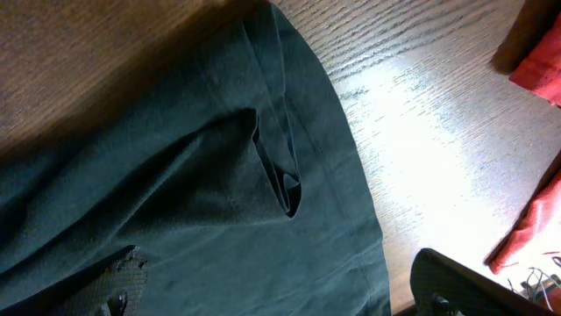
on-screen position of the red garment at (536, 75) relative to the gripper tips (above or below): Above.
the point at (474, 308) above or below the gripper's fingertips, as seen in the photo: Below.
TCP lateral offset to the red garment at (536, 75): Right by 144 millimetres.
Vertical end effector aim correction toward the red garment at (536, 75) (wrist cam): Up.
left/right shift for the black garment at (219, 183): Left by 33 millimetres.
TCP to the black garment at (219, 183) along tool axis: 69 millimetres.
